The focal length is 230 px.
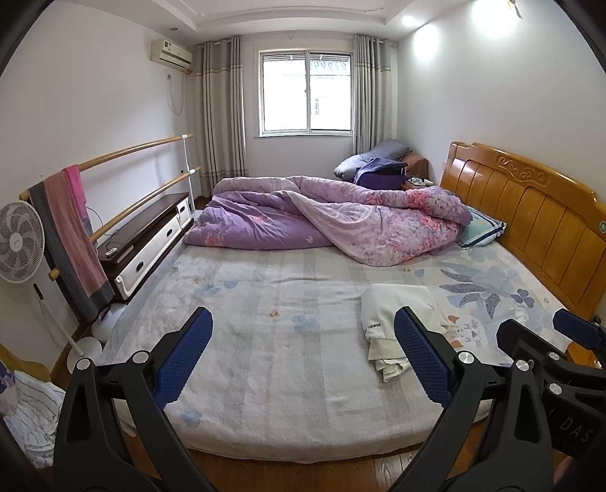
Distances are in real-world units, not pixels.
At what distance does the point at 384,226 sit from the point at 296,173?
2457 mm

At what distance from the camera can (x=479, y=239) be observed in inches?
43.05

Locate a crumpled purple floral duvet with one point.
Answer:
(325, 223)

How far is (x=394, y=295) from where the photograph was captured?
2.351 feet

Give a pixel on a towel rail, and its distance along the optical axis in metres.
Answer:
(140, 147), 1.492 metres

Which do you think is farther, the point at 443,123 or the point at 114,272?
the point at 443,123

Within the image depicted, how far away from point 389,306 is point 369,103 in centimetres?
310.7

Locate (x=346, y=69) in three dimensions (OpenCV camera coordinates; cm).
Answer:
(66.4, -263.2, 272.6)

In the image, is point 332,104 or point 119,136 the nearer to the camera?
point 119,136

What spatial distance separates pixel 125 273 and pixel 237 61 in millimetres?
2997

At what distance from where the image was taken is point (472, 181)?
4.580 feet

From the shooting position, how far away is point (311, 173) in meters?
3.314

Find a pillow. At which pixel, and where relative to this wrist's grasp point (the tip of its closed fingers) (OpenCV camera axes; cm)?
(481, 227), offset (111.4, -13.4, 99.4)

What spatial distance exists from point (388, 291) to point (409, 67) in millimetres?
3130

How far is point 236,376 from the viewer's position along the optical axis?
0.540m

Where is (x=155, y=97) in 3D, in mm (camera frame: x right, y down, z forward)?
(-1690, -1677, 1853)

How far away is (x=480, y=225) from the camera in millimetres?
1138

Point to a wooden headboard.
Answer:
(530, 223)

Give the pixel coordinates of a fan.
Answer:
(19, 242)

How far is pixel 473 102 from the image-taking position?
1.263 metres

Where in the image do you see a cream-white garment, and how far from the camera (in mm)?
(390,303), 686 mm

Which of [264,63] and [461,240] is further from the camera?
[264,63]

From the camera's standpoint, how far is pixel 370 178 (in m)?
2.321
